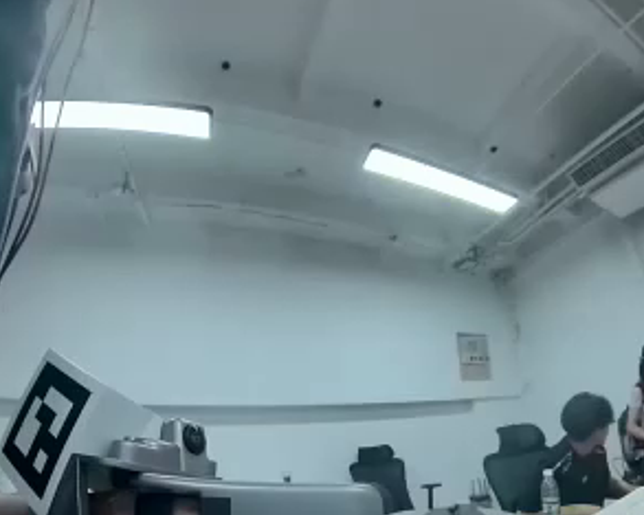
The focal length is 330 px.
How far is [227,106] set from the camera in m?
2.450

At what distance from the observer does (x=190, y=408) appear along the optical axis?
8.791 feet

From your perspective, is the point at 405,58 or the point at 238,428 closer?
the point at 405,58

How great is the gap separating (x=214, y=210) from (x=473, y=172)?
2.358 meters

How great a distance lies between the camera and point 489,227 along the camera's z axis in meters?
2.861

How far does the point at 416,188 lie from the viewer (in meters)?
3.107

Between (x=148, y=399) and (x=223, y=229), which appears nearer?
(x=148, y=399)

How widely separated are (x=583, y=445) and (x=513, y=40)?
248.7 centimetres

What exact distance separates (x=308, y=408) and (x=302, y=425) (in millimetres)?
164

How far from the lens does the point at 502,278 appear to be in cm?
387.6

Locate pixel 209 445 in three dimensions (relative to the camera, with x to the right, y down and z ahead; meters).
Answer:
(-1.005, 1.442, 2.559)

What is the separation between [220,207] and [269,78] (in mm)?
1168

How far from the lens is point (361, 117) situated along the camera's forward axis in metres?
2.612

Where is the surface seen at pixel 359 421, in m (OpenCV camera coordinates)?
(0.270, 1.469, 2.820)

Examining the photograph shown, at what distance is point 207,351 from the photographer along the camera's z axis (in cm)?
289.9

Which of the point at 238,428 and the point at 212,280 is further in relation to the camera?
the point at 212,280

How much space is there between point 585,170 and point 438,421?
8.814 feet

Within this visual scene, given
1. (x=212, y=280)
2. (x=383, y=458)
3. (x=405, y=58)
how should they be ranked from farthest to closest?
1. (x=212, y=280)
2. (x=383, y=458)
3. (x=405, y=58)

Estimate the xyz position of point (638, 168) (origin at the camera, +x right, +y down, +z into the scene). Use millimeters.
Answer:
(2164, -824, 1749)

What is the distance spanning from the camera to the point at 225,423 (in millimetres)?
2663

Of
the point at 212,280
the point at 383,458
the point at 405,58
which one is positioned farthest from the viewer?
the point at 212,280

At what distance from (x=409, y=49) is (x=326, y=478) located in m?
3.316

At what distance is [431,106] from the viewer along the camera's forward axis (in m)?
2.458
